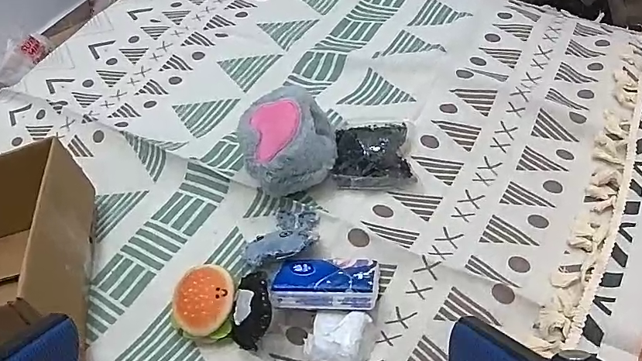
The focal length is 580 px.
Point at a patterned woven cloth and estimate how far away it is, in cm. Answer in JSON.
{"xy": [561, 139], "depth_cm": 48.6}
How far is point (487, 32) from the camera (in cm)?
59.7
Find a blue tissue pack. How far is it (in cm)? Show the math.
Position in the image: (315, 285)
Edge pixels: (272, 284), (378, 285)
Apparent size = sqrt((378 - 272)^2 + (285 - 284)^2) = 106 px
Real size ≈ 7.2 cm
Distance from the camera = focal length * real size / apparent size = 580 * 7.2 / 106 = 39.4 cm
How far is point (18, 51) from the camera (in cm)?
153.3
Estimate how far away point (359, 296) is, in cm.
37.8
